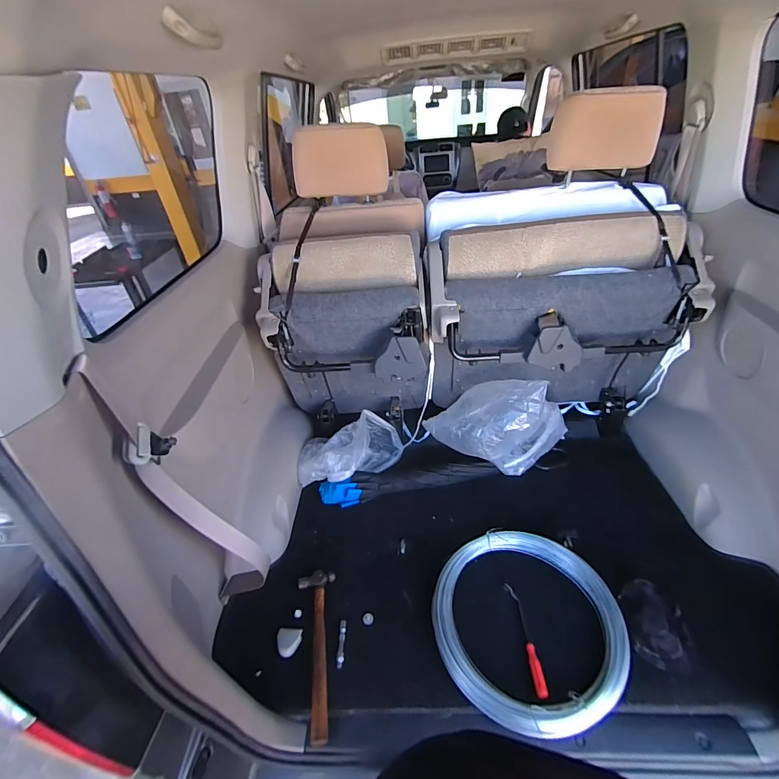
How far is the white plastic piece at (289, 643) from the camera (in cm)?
89.8
